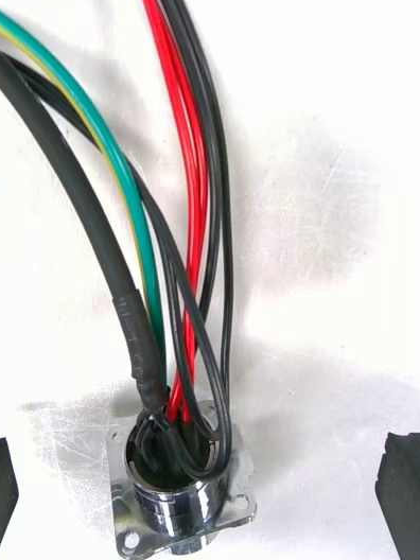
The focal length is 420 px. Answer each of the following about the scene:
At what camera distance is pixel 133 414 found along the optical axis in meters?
0.113

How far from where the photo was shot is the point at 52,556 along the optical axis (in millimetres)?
123

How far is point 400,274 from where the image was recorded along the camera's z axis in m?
0.110

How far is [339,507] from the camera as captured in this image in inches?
5.24

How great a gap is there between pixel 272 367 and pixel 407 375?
0.041 m

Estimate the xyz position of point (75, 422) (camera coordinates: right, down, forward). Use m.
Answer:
(-0.035, 0.038, 0.111)

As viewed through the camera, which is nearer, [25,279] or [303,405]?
[25,279]

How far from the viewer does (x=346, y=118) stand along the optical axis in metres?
0.095

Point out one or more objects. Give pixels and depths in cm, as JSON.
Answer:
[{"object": "round metal socket", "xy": [178, 502], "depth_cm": 8.7}]

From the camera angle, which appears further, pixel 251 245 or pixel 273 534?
pixel 273 534

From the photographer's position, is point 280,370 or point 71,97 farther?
point 280,370

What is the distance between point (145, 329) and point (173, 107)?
0.047m

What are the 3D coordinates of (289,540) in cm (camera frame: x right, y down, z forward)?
(2.5, 8.3, 13.5)

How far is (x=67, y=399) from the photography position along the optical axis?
10.8 centimetres

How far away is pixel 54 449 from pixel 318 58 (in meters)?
0.118

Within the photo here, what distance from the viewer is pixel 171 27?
8.3 centimetres

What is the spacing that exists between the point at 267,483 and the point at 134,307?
8.0cm

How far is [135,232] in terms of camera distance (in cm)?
8.4
